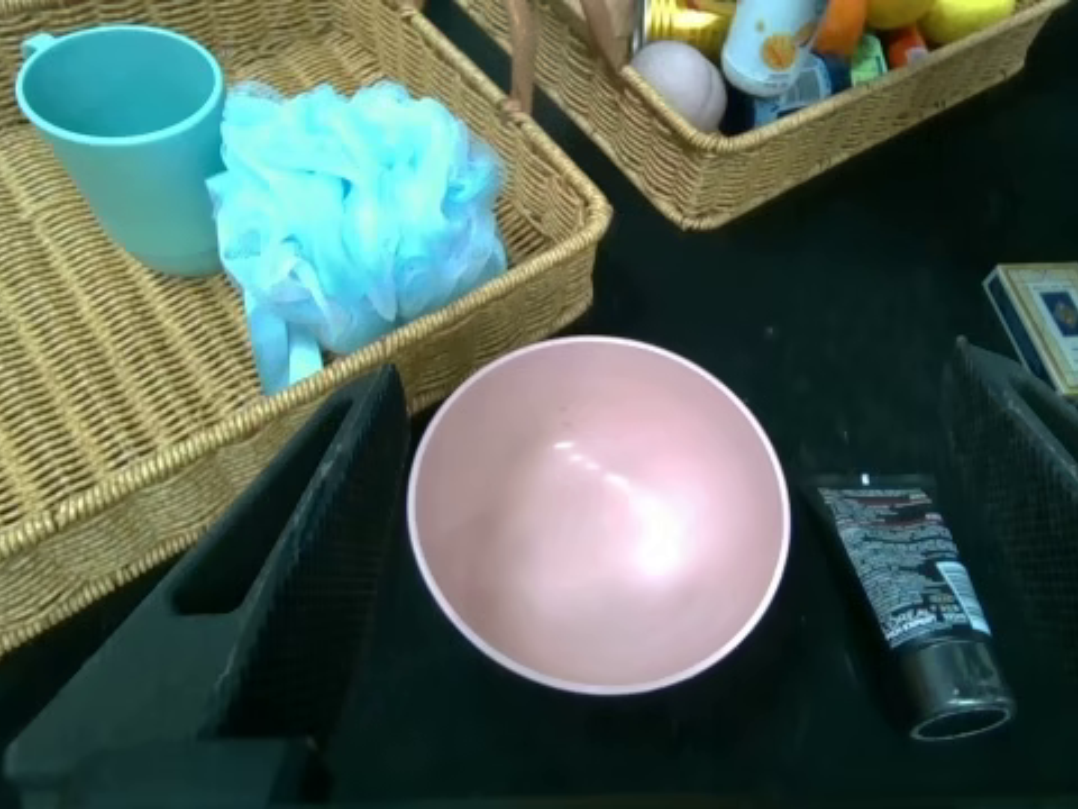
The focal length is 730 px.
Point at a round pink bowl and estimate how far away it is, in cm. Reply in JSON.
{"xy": [600, 495], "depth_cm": 34.6}
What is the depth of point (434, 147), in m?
0.318
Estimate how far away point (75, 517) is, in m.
0.254
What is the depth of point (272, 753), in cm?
6.2
